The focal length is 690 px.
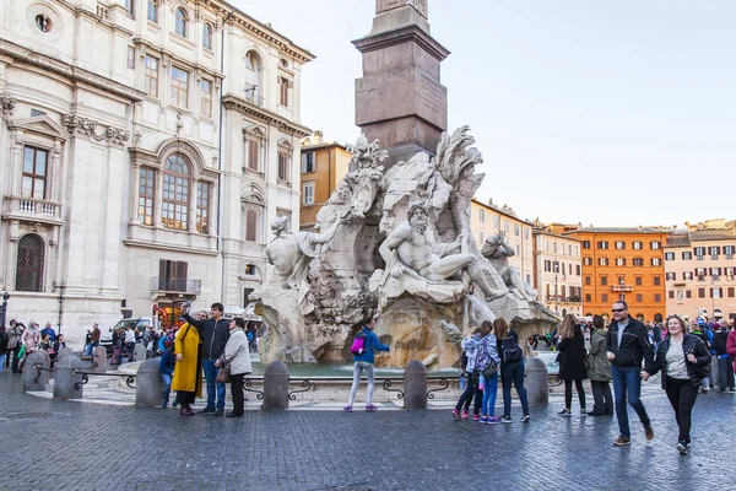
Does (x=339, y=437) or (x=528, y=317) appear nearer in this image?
(x=339, y=437)

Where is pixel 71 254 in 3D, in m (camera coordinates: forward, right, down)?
(31.23, -13.34, 0.41)

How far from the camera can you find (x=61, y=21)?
3175 centimetres

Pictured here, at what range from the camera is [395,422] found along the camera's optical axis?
8156 mm

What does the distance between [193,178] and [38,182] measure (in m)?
9.02

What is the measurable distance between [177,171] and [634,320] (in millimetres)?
33675

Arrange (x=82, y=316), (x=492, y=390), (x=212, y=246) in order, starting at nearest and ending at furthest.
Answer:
(x=492, y=390) < (x=82, y=316) < (x=212, y=246)

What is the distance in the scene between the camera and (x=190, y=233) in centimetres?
3769

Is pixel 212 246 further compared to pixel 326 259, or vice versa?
pixel 212 246

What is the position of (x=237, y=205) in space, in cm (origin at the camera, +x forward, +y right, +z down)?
(4034, -760, -232)

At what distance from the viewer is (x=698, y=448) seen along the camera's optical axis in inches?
270

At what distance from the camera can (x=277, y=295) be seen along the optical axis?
44.3 ft

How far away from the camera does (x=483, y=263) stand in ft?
43.2

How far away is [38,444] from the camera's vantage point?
6906mm

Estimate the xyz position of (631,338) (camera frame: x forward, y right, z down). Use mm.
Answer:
(6945, 2634, 927)

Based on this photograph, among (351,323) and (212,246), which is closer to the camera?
(351,323)

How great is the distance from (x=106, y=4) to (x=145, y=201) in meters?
9.91

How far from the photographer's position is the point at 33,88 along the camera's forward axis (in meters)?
30.2

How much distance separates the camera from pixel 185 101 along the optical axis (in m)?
38.6

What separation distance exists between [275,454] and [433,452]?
1.48 meters

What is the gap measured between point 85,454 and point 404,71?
1014 cm

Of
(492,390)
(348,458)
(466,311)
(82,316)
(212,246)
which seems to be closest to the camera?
(348,458)

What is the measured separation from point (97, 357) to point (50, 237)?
16.7m
